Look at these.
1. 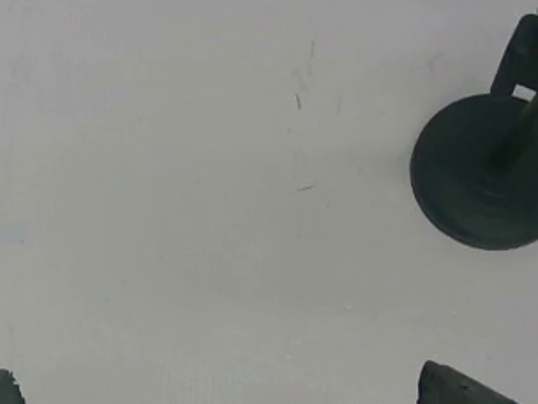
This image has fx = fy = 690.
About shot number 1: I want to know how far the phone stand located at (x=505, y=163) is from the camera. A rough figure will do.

Approximately 466 millimetres

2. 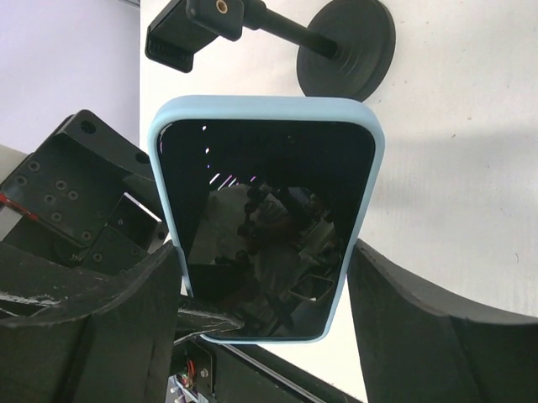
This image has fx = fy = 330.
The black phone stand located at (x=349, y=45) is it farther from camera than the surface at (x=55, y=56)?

No

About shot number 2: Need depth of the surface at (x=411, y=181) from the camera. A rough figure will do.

Approximately 286 millimetres

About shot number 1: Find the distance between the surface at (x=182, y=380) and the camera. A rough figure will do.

Approximately 441 millimetres

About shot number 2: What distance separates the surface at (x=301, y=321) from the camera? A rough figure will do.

Approximately 174 millimetres

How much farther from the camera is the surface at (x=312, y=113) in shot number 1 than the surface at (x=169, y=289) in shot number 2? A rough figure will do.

387 millimetres

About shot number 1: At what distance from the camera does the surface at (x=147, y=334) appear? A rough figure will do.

Approximately 452 millimetres

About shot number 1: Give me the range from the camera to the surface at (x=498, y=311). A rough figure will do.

Approximately 455 millimetres

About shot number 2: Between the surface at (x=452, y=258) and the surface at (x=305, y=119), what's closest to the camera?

The surface at (x=305, y=119)

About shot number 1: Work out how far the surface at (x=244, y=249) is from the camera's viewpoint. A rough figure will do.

Approximately 471 millimetres

